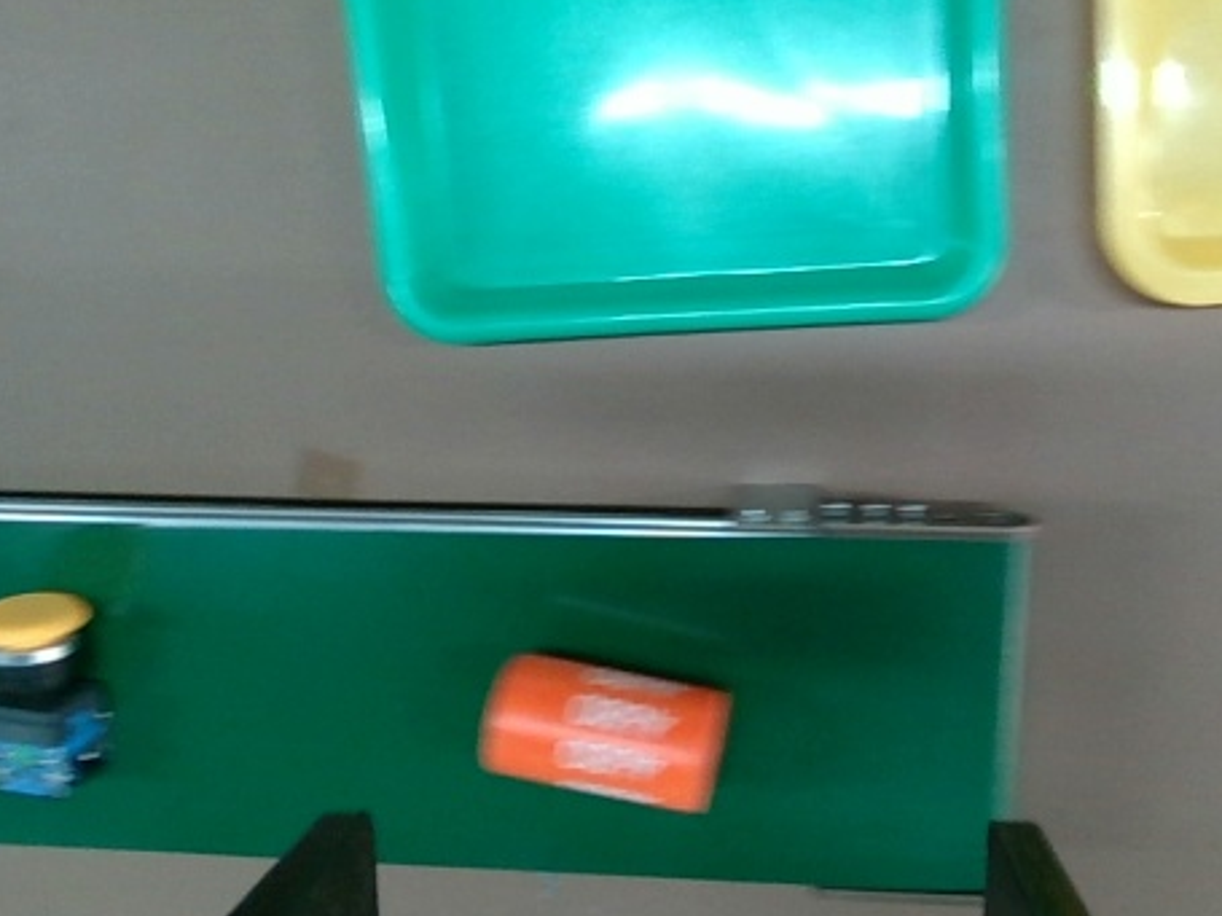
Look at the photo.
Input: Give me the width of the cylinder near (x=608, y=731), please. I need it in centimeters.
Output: Maybe 4.7 centimeters.
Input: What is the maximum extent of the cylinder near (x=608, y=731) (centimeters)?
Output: It's about 9.0 centimeters long.
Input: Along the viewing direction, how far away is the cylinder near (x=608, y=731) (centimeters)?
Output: I'd estimate 39.0 centimeters.
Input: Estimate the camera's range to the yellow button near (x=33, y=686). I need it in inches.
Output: Depth: 16.0 inches.
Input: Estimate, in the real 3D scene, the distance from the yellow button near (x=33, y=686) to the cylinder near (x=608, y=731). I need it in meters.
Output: Somewhere around 0.232 meters.
